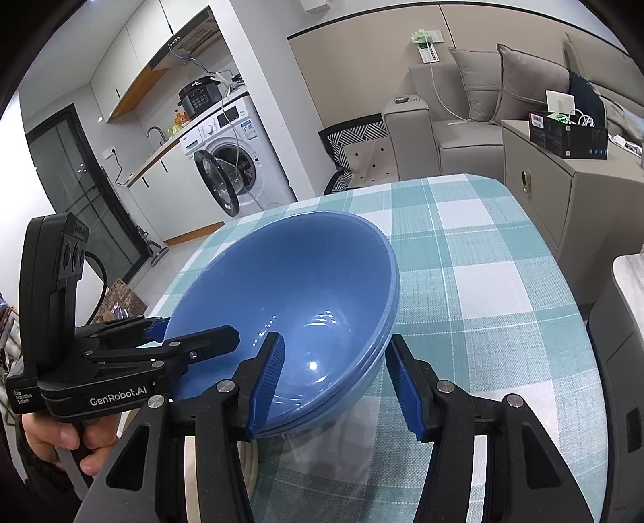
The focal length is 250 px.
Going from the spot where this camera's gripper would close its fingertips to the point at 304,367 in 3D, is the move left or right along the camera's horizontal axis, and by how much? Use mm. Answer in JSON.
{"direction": "left", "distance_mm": 23}

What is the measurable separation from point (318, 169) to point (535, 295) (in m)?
1.47

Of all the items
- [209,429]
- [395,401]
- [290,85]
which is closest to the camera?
[209,429]

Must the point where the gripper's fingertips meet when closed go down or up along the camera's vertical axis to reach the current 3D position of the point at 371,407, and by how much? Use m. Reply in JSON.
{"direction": "down", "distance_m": 0.068}

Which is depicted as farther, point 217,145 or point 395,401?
point 217,145

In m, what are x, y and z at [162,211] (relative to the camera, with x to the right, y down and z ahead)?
(-1.640, -0.648, 1.881)

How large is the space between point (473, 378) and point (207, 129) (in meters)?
1.61

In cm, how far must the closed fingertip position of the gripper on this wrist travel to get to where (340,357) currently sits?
4.7

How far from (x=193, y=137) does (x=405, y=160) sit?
1.27 meters

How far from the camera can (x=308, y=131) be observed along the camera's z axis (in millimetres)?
1325

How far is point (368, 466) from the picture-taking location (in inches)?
5.63

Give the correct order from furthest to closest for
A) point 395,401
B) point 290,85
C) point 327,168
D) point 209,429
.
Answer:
point 327,168 > point 290,85 > point 395,401 > point 209,429

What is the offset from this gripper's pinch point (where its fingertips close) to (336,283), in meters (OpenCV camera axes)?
(0.001, -0.033, 0.066)

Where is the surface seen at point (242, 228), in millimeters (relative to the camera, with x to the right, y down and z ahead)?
(-214, -117, 540)

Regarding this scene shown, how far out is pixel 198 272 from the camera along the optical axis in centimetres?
46.6

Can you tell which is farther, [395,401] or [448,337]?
[448,337]

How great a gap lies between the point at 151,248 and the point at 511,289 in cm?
281.7

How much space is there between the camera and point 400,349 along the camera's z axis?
10.2 cm

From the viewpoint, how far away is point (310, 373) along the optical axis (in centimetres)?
17.1

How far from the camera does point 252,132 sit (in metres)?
1.12

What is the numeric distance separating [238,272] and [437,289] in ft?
0.65

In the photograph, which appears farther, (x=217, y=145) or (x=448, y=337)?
(x=217, y=145)

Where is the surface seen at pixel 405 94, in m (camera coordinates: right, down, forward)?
(0.459, -1.186, 1.216)

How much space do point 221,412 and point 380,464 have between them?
0.466ft

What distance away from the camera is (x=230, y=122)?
108.3cm

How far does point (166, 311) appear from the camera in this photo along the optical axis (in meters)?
0.40

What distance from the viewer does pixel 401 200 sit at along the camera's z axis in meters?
0.39
